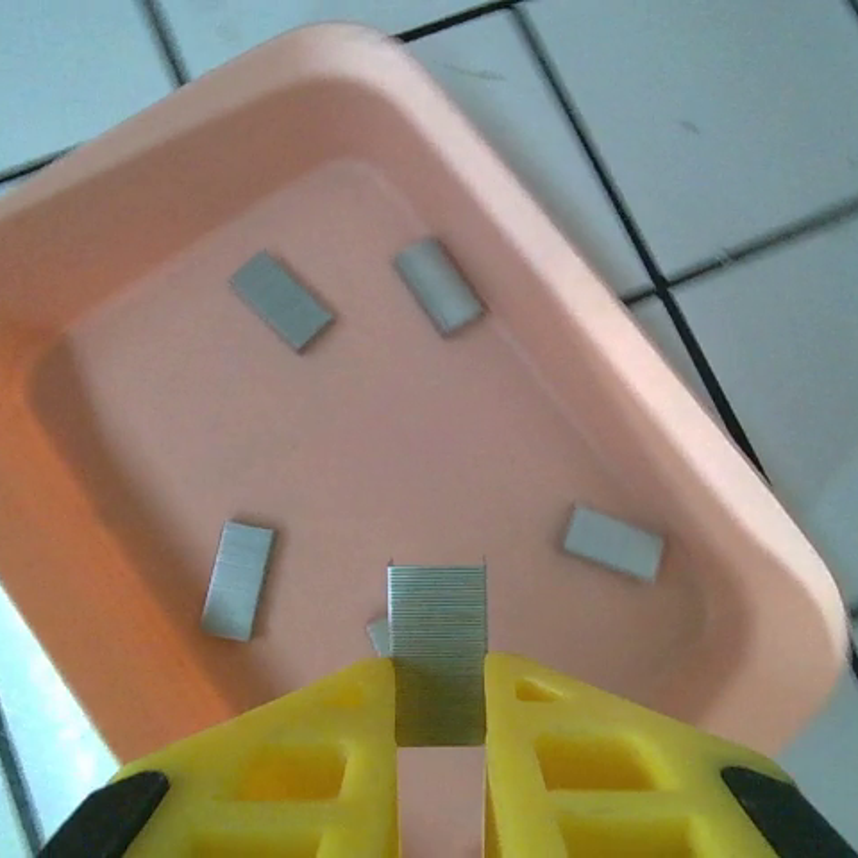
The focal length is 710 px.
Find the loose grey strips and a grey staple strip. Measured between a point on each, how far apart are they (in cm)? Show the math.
Loose grey strips: at (281, 299), depth ≈ 18.6 cm
Grey staple strip: at (438, 635), depth ≈ 9.1 cm
Offset in the image plane ≈ 7.3 cm
Depth offset = 18.6 - 9.1 = 9.5 cm
Total distance = √(offset in the image plane² + depth offset²) = √(7.3² + 9.5²) = 12.0 cm
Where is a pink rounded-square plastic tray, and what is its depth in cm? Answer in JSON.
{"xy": [692, 447], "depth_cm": 15.6}
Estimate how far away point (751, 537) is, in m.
0.154
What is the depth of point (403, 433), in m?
0.183
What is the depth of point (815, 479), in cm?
18.9
